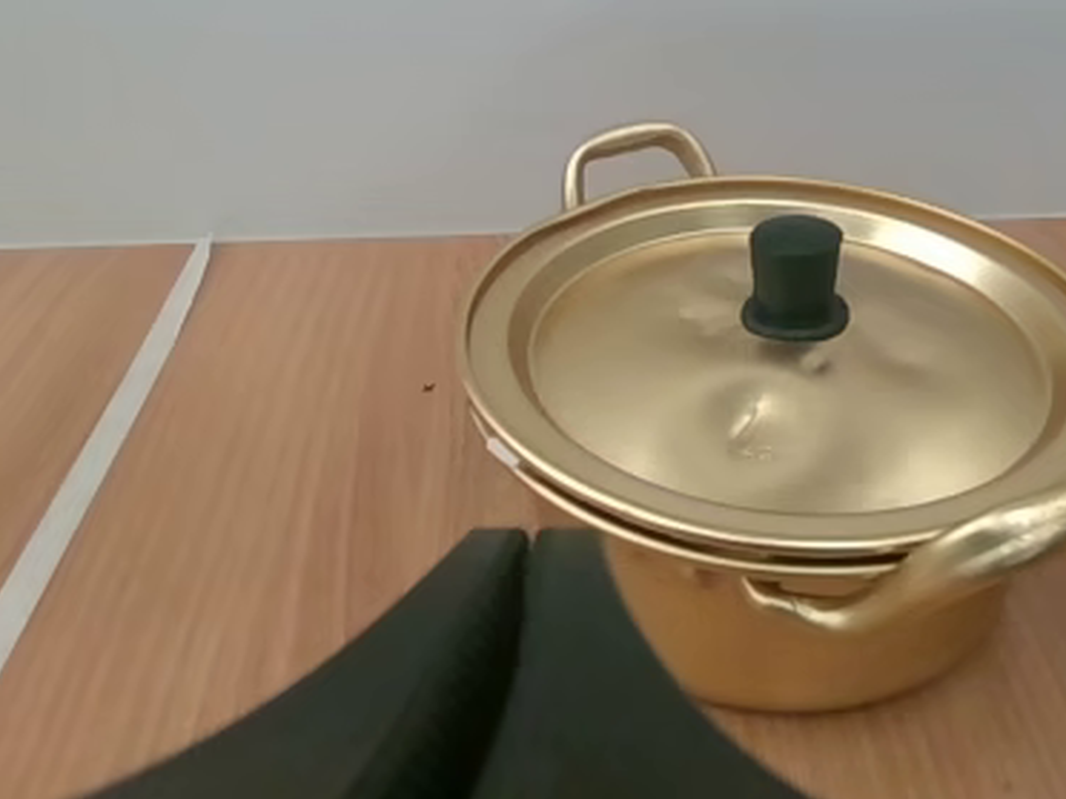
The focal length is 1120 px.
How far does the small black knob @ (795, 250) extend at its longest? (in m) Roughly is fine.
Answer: 0.03 metres
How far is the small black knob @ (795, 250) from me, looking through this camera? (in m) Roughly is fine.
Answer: 0.27 metres
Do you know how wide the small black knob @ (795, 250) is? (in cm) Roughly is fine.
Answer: 2 centimetres
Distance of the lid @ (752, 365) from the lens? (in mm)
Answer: 273 millimetres
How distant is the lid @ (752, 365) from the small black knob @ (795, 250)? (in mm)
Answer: 30 millimetres
